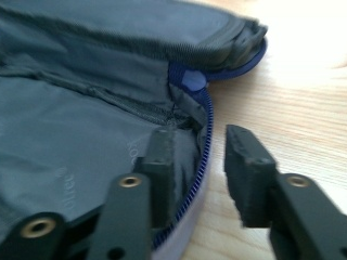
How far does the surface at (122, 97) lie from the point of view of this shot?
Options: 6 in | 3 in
6 in
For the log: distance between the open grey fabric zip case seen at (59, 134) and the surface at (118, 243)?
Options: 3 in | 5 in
5 in
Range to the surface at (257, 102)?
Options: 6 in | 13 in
6 in
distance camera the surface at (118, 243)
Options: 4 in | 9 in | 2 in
2 in
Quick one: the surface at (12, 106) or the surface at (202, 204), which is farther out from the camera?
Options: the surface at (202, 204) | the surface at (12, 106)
the surface at (12, 106)
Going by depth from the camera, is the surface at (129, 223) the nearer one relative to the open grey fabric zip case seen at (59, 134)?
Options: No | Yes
Yes
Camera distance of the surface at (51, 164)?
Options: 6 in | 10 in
6 in
